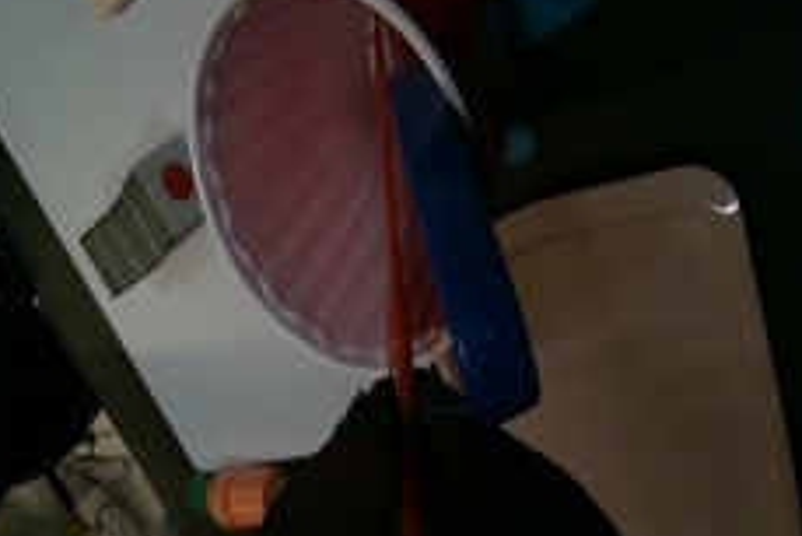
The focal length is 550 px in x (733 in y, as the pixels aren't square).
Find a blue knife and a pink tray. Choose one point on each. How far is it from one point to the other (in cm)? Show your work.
Blue knife: at (457, 243), depth ≈ 11.2 cm
Pink tray: at (681, 418), depth ≈ 26.4 cm
Offset across the image ≈ 13.8 cm
Depth offset = 26.4 - 11.2 = 15.2 cm
Distance = √(offset across the image² + depth offset²) = √(13.8² + 15.2²) = 20.5 cm
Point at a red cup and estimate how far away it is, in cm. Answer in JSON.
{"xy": [292, 173], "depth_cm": 21.5}
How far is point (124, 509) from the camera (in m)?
2.38
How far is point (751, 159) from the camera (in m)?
0.21
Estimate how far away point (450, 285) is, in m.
0.11
